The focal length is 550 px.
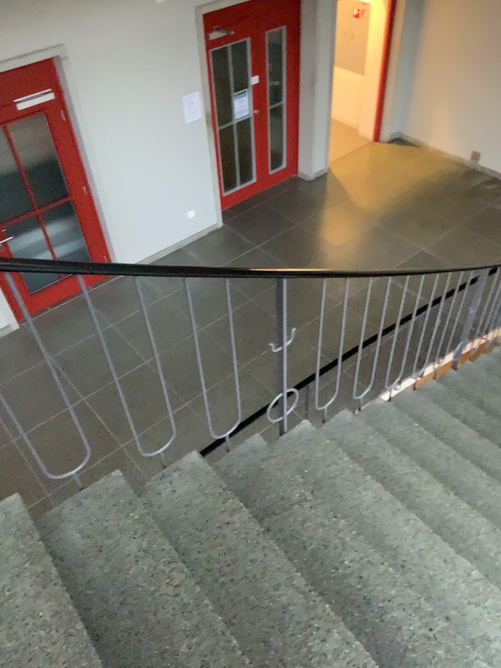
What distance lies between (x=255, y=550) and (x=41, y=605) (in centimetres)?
67

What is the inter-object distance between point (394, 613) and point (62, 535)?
110 centimetres

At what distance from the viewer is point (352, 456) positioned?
8.34 ft

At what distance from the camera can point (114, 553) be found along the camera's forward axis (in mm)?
1652

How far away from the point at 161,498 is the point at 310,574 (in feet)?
1.88

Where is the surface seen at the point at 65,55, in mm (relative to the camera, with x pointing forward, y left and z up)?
(4688, 1567, 2316)

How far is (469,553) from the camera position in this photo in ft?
7.05

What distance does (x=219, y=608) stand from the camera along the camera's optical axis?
1.68 m

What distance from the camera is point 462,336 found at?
3479 mm

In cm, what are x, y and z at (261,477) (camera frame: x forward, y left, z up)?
(218, -5, -60)

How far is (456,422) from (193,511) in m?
1.78

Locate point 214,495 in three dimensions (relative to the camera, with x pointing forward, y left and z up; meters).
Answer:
(1.96, 0.13, -0.60)

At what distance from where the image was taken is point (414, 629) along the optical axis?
1.77 meters

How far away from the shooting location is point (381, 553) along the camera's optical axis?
80.0 inches

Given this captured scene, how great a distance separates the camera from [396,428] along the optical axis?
290 cm

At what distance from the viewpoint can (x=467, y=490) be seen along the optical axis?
251 centimetres
